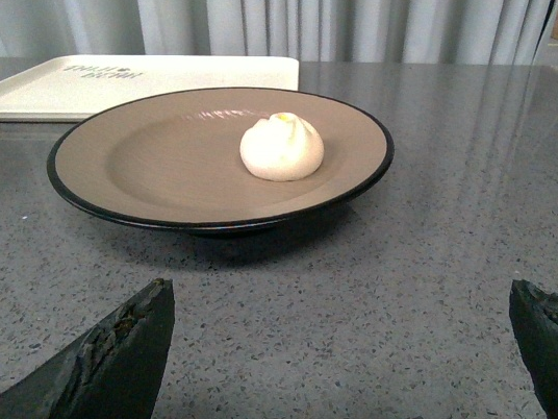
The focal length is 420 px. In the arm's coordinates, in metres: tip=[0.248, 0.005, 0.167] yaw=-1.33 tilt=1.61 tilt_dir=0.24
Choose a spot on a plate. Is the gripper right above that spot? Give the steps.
Plate: pixel (154, 162)
Going straight down, the gripper lands: below the picture
Offset right in the picture: about -0.114 m
Offset up in the picture: about 0.199 m
Picture right, in the arm's axes = (cos(yaw), sin(yaw)) = (cos(-1.33), sin(-1.33)) = (0.238, -0.971)
Picture up, in the arm's axes = (-sin(yaw), cos(yaw)) = (0.971, 0.238)
Move = offset right * picture right + offset up * picture up = -0.114 * (0.238, -0.971) + 0.199 * (0.971, 0.238) = (0.166, 0.158) m
New position = tip + move = (0.248, 0.005) + (0.166, 0.158) = (0.414, 0.163) m
Distance to move = sqrt(0.166^2 + 0.158^2) = 0.229 m
Lined up (within 0.02 m)? 0.229 >= 0.02, so no
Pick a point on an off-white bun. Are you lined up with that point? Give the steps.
Off-white bun: pixel (281, 149)
Going straight down, the gripper lands: below the picture
Offset right in the picture: about -0.020 m
Offset up in the picture: about 0.174 m
Picture right, in the arm's axes = (cos(yaw), sin(yaw)) = (cos(-1.33), sin(-1.33)) = (0.238, -0.971)
Picture up, in the arm's axes = (-sin(yaw), cos(yaw)) = (0.971, 0.238)
Move = offset right * picture right + offset up * picture up = -0.020 * (0.238, -0.971) + 0.174 * (0.971, 0.238) = (0.164, 0.061) m
New position = tip + move = (0.248, 0.005) + (0.164, 0.061) = (0.412, 0.066) m
Distance to move = sqrt(0.164^2 + 0.061^2) = 0.175 m
Lined up (within 0.02 m)? 0.175 >= 0.02, so no
